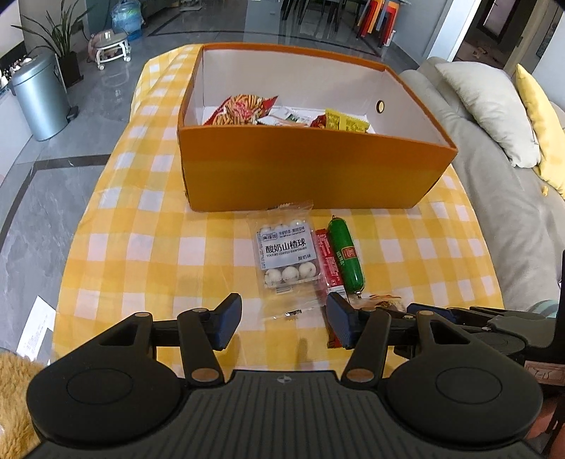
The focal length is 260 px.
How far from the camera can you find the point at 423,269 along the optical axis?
0.957 feet

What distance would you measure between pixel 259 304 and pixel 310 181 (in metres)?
0.13

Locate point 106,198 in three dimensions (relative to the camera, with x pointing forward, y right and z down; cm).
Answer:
(26.2, -21.4, -4.6)

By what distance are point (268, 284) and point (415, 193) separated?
0.22m

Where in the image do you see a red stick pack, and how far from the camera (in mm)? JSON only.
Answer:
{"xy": [328, 261], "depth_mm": 262}

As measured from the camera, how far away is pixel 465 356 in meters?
0.06

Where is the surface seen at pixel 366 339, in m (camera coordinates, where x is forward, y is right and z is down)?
(0.080, 0.027, 0.034)

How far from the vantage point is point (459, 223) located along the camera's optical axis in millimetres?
346

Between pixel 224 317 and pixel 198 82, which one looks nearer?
pixel 224 317

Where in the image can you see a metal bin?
(37, 99)

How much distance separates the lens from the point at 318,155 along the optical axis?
0.754ft

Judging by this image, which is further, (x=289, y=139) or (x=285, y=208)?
(x=285, y=208)

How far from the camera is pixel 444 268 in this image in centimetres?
29.7

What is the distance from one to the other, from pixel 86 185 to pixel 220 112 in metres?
0.73

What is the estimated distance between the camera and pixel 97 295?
211 mm

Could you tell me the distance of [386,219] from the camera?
321 millimetres

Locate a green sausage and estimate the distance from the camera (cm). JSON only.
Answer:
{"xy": [346, 256], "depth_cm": 26.3}

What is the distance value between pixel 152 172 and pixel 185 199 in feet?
0.21

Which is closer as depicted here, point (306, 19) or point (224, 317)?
point (224, 317)

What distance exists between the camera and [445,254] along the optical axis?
309 millimetres

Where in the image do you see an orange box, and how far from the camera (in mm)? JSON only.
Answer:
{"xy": [307, 170], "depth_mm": 246}
